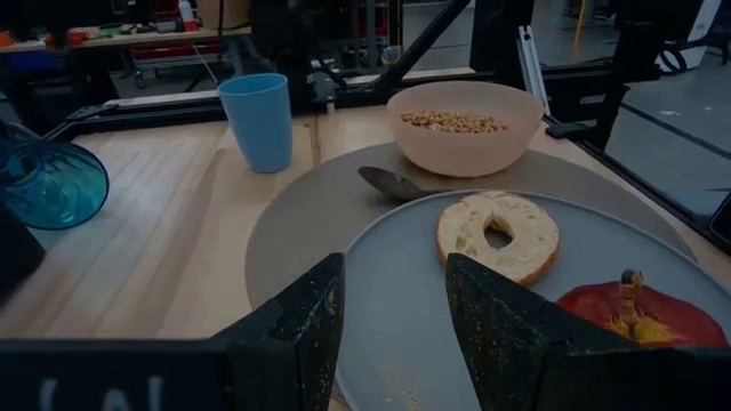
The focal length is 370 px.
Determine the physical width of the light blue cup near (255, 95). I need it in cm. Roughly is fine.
~7 cm
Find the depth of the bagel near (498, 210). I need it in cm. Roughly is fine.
~32 cm
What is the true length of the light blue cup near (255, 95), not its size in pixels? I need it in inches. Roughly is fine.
~5 in
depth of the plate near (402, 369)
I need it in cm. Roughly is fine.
~22 cm
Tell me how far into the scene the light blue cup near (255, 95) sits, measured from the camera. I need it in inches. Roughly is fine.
~15 in
